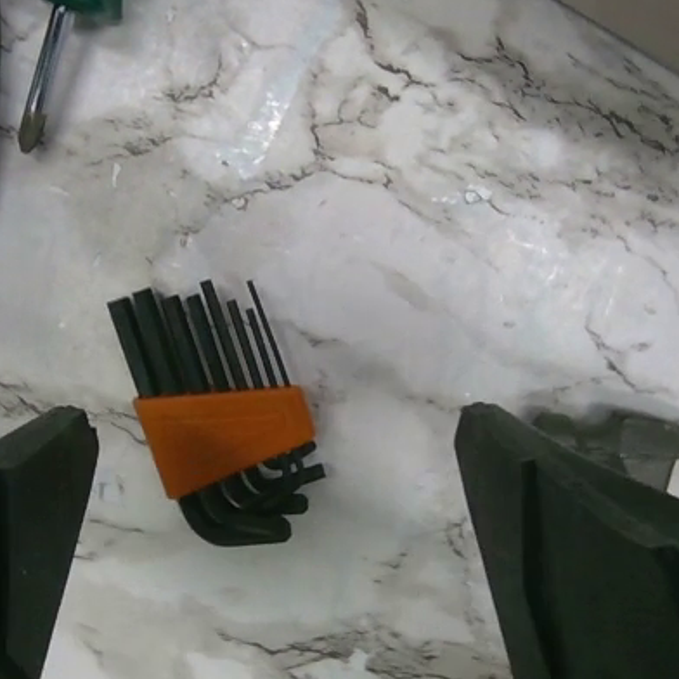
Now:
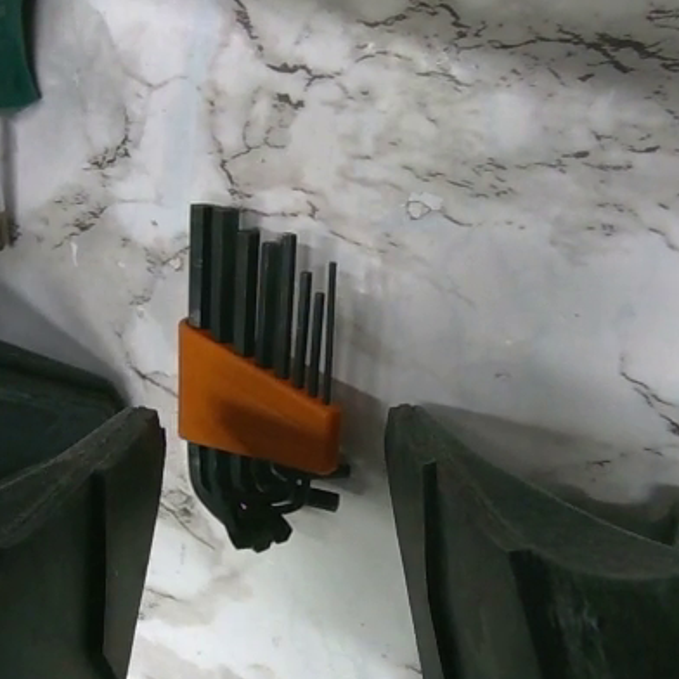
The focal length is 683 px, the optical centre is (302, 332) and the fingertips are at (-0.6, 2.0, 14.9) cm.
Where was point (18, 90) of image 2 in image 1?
[118, 4]
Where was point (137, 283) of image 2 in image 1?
[188, 214]
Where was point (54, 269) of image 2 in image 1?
[82, 185]
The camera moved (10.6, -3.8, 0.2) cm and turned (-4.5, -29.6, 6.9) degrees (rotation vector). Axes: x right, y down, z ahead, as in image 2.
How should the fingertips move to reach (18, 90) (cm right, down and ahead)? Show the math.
In image 1: (118, 4)
Lens distortion: small
Corrected for the turn = (118, 4) rotated by (4.5, 29.6, -6.9) degrees = (435, -55)
Shift in x = 435 - 18 = 417 px
Pixels from centre = 435 - 302 = 133 px
Depth = (focal length · move right - pixels from centre · move ahead) / shift = (683 · 10.6 - 133 · 0.2) / 417 = (7239.8 - 26.6) / 417 = 7213.2 / 417 = 17.3 cm
Right of the camera = (x - centre x) · depth / focal length = (18 - 302) · 17.3 / 683 = -7.2 cm
Down from the camera = (y - centre y) · depth / focal length = (90 - 332) · 17.3 / 683 = -6.1 cm
Offset = (right, down, depth) - fingertips = (-7.2, -6.1, 17.3) - (-0.6, 2.0, 14.9) = (-6.6, -8.1, 2.4) cm
Between the fingers? no
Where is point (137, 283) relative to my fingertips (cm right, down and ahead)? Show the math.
In image 1: (188, 214)
Lens distortion: small
Corrected for the turn = (188, 214) rotated by (4.5, 29.6, -6.9) degrees = (534, 143)
Shift in x = 534 - 137 = 397 px
Pixels from centre = 534 - 302 = 232 px
Depth = (focal length · move right - pixels from centre · move ahead) / shift = (683 · 10.6 - 232 · 0.2) / 397 = (7239.8 - 46.4) / 397 = 7193.4 / 397 = 18.1 cm
Right of the camera = (x - centre x) · depth / focal length = (137 - 302) · 18.1 / 683 = -4.4 cm
Down from the camera = (y - centre y) · depth / focal length = (283 - 332) · 18.1 / 683 = -1.3 cm
Offset = (right, down, depth) - fingertips = (-4.4, -1.3, 18.1) - (-0.6, 2.0, 14.9) = (-3.8, -3.3, 3.2) cm
Between the fingers? no
